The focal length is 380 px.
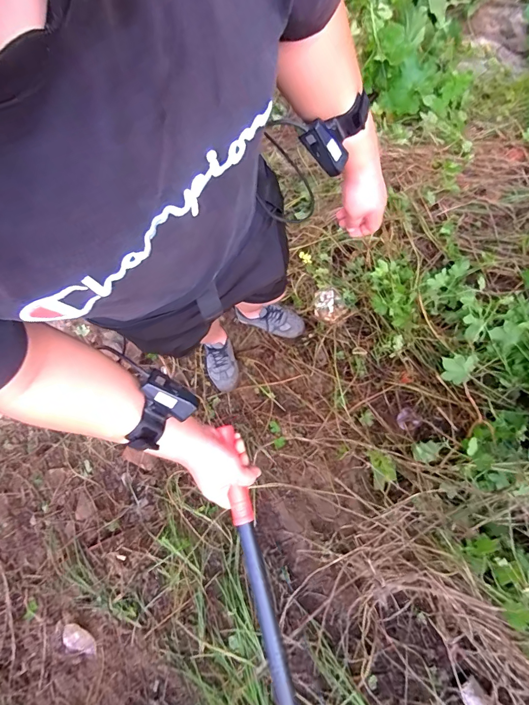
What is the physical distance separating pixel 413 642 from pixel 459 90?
180.7 centimetres

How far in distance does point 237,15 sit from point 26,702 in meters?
1.576

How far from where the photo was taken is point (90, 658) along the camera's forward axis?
3.357 feet

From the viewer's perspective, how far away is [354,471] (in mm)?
1022

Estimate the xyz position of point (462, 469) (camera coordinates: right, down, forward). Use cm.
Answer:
(44.8, 26.5, 84.8)

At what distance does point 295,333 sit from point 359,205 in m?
0.743

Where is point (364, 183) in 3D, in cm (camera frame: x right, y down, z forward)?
(14.6, -24.6, 54.7)

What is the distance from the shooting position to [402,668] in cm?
83.6

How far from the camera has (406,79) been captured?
142.6cm

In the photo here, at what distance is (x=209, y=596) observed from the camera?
1.004 m

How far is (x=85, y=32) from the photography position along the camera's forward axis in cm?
15.9

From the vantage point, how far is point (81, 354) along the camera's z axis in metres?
0.409

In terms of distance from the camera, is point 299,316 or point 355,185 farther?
point 299,316

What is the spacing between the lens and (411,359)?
1067mm

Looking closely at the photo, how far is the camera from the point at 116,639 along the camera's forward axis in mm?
1038

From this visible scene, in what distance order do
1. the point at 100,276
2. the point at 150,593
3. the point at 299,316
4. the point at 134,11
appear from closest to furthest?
the point at 134,11
the point at 100,276
the point at 150,593
the point at 299,316

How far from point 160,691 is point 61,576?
16.85 inches

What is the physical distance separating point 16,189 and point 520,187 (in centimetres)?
153.7

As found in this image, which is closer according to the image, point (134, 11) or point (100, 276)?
point (134, 11)

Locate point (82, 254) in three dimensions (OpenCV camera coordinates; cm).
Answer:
(-11.2, -6.0, 23.1)

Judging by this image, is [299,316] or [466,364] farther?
[299,316]

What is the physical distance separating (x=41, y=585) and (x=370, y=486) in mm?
1022

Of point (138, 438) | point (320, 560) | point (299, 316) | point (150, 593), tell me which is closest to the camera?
point (138, 438)
